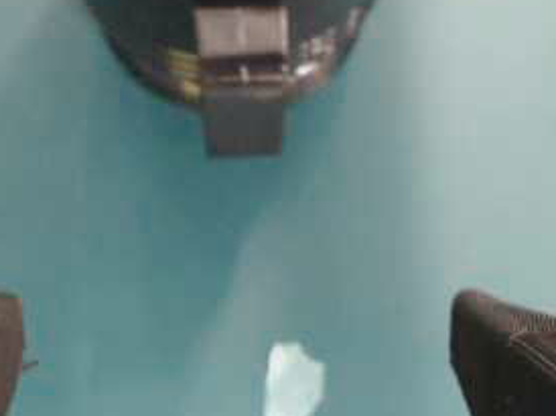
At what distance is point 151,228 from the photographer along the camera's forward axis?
293mm

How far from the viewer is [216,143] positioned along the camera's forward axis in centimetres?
26.0

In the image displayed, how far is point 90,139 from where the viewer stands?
30.1 cm

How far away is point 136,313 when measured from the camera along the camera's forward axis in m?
0.285

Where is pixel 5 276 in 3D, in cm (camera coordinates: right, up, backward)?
(-6.1, -1.5, -28.7)

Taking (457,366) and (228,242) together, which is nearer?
(457,366)

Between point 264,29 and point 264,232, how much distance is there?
0.216 feet

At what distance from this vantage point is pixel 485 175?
29.9 centimetres

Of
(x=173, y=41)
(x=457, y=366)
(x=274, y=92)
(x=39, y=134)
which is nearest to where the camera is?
(x=457, y=366)

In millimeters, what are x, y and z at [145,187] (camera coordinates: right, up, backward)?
(-30, 5, -296)

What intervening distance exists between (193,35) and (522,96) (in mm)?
89

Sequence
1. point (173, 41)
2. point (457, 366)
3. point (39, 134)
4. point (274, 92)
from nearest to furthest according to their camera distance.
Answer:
point (457, 366)
point (274, 92)
point (173, 41)
point (39, 134)

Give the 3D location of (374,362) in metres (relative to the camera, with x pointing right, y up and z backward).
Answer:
(0.021, -0.034, -0.282)

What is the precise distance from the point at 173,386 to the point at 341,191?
0.059 m

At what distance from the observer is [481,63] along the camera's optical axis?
311mm

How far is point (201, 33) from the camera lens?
0.781 ft

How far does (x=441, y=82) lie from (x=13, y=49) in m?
0.102

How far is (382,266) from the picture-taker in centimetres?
29.1

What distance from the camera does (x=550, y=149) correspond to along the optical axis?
302mm

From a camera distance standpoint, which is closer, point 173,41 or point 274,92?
point 274,92
